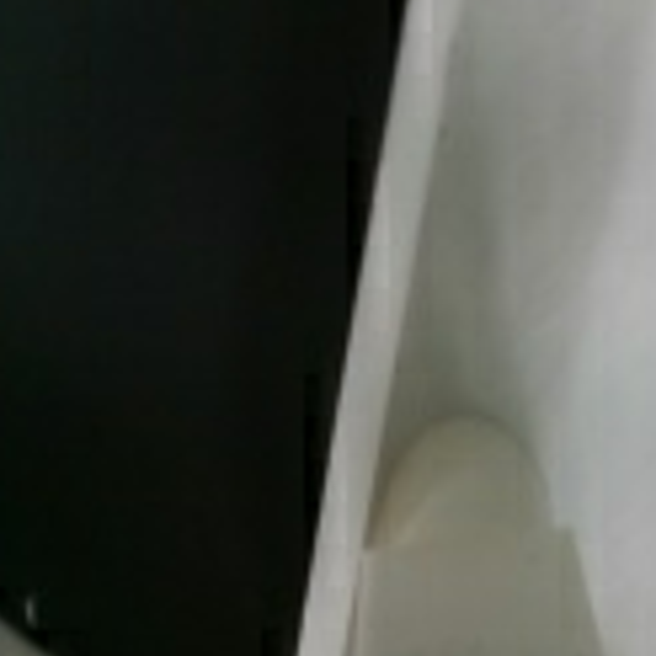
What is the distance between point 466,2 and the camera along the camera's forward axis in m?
0.132

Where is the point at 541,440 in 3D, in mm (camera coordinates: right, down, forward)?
(36, 11, 141)

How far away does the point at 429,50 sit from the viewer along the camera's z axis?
134 mm

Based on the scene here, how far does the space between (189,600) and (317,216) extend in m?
0.047

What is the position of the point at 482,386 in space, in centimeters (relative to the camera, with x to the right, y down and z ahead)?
(2.6, 0.6, 14.1)

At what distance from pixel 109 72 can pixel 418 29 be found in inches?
1.95

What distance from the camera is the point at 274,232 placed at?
0.142 metres

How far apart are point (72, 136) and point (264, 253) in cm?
3.2

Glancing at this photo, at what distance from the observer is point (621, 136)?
0.431 feet

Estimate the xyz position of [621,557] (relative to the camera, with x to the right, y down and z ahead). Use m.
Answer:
(0.052, 0.023, 0.143)

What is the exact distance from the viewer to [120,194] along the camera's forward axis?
5.70 inches

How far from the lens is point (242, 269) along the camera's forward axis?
144 mm

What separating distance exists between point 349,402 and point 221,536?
27mm

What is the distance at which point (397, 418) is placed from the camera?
144 mm

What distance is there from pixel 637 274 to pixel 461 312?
0.096 feet

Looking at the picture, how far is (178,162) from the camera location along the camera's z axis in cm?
14.3

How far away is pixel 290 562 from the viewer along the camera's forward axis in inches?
5.95

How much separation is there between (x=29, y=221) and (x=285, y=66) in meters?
0.045
